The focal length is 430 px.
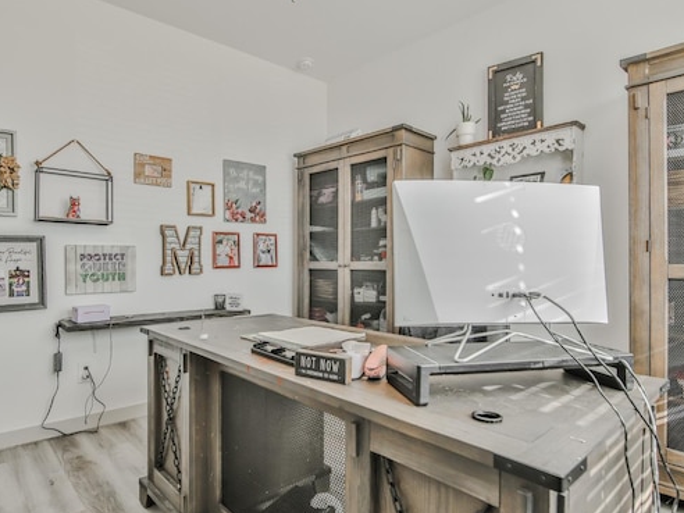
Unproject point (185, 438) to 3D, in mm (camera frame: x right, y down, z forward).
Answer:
(-606, 704, 1635)

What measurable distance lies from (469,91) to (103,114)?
2574mm

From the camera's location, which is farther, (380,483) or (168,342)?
(168,342)

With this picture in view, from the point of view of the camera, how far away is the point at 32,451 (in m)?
2.45

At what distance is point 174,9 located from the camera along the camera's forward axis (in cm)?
299

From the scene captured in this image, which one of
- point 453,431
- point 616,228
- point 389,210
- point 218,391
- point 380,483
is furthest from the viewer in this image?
point 389,210

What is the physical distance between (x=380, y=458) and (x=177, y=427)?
1064 millimetres

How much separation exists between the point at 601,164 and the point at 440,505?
7.60 feet

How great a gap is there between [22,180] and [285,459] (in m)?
2.38

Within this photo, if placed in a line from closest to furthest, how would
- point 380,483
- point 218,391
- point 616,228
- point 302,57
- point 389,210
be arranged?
point 380,483, point 218,391, point 616,228, point 389,210, point 302,57

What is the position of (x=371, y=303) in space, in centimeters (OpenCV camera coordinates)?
(23, 37, 338)

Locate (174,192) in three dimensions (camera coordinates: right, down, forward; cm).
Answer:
(-128, -48, 322)

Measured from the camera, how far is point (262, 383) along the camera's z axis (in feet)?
4.31

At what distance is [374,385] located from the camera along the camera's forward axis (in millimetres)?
1114

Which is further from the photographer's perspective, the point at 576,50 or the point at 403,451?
the point at 576,50

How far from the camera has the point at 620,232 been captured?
8.11 feet

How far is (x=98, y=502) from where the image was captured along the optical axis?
1.94 m

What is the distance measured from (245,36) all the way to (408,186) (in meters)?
2.91

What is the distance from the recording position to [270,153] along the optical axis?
3847 mm

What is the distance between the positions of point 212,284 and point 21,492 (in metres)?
1.75

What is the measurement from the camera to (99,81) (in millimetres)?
2864

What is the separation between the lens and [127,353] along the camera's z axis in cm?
297

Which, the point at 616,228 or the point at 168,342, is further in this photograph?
the point at 616,228
